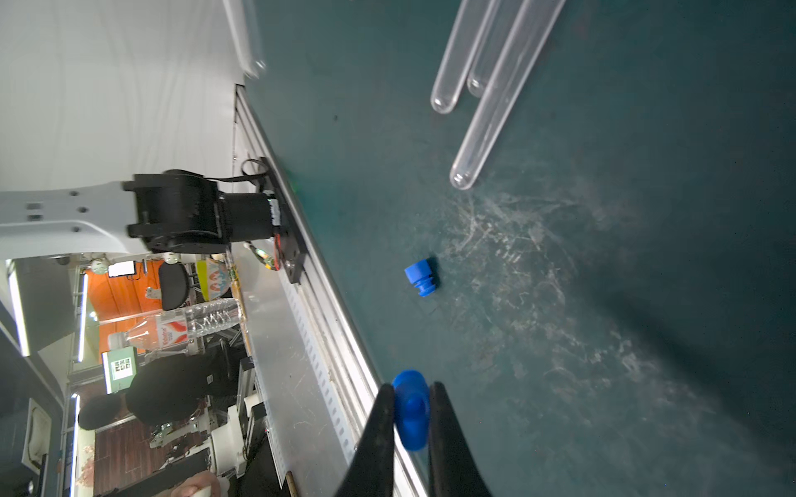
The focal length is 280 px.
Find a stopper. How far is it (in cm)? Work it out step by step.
Location: (411, 413)
Opposite edges: (394, 411), (430, 409)
Apparent size = √((430 - 394)² + (411 - 409)²) = 36 px
True size ≈ 1.1 cm
Distance from the camera = focal length × true size / apparent size = 280 × 1.1 / 36 = 8.6 cm
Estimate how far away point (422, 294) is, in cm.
18.0
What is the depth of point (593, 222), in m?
0.115
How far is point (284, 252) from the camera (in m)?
0.386
